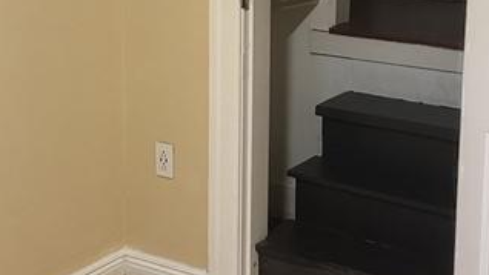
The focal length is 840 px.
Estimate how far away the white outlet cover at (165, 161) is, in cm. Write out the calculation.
Edges: (164, 141), (164, 179)
True span ≈ 12.4 cm
Span in pixels = 179 − 141 = 38 px
Depth = focal length × true span / span in pixels = 840 × 12.4 / 38 = 274.1 cm
